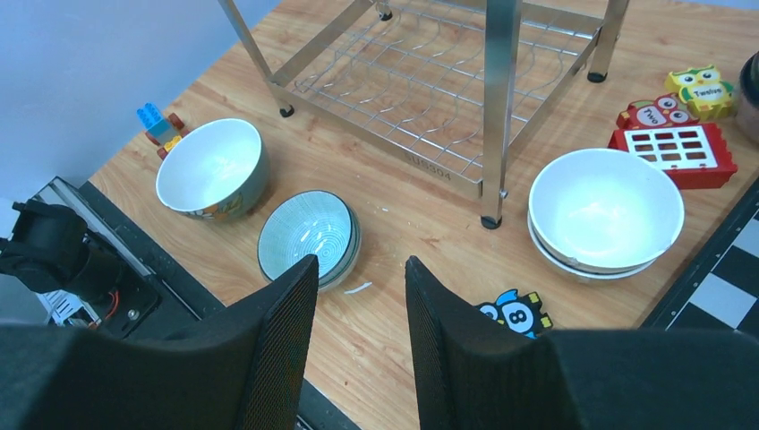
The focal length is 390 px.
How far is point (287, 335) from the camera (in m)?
0.095
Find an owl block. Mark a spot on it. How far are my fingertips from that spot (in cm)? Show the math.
Where the fingertips would meet: pixel (360, 263), depth ≈ 14.9 cm
Owl block: pixel (704, 91), depth ≈ 44.2 cm
Forward = object depth − fingertip depth = 44.2 − 14.9 = 29.3 cm
Right of the fingertips ≈ 38.7 cm
Down from the fingertips ≈ -16.0 cm
Distance = √(forward² + right² + down²) = √(29.3² + 38.7² + (-16.0)²) = 51.1 cm
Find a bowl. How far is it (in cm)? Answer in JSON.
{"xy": [212, 179], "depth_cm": 57.3}
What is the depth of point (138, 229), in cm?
59.1
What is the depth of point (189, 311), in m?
0.490
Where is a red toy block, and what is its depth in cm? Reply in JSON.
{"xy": [686, 150], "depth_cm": 39.6}
